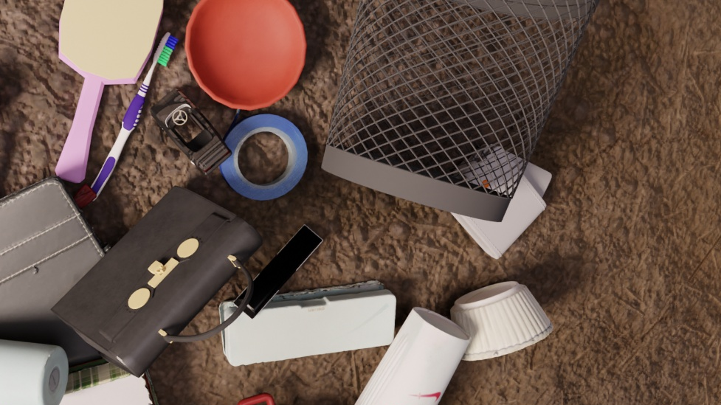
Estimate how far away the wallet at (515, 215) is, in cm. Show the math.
Edges: (549, 172), (479, 247)
True size ≈ 12.0 cm
Size in the image = √((549 − 479)² + (247 − 172)²) = 103 px
Focal length ≈ 680 px
Depth = focal length × true size / size in the image = 680 × 12.0 / 103 = 79.2 cm
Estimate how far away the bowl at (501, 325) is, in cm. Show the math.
Edges: (463, 356), (552, 330)
True size ≈ 10.9 cm
Size in the image = √((552 − 463)² + (356 − 330)²) = 93 px
Depth = focal length × true size / size in the image = 680 × 10.9 / 93 = 79.7 cm
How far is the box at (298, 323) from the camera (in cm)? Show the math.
Edges: (221, 335), (395, 310)
True size ≈ 19.8 cm
Size in the image = √((395 − 221)² + (335 − 310)²) = 176 px
Depth = focal length × true size / size in the image = 680 × 19.8 / 176 = 76.5 cm
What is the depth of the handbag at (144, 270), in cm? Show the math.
Edges: (104, 358), (243, 219)
True size ≈ 17.9 cm
Size in the image = √((243 − 104)² + (358 − 219)²) = 197 px
Depth = focal length × true size / size in the image = 680 × 17.9 / 197 = 61.8 cm
